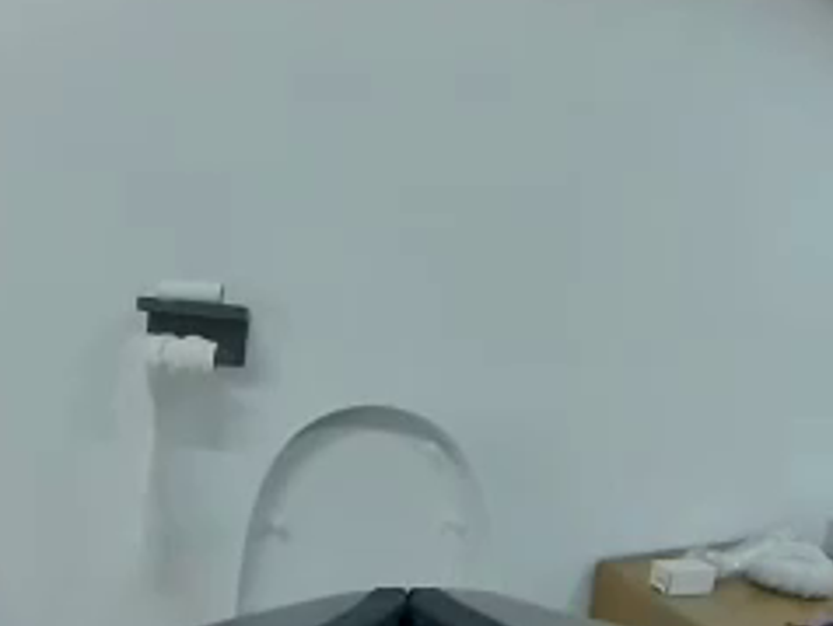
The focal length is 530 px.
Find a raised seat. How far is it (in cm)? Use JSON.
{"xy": [358, 491], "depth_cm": 71.1}
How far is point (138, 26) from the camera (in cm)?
83.0
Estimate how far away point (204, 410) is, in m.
0.85
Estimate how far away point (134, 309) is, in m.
0.83
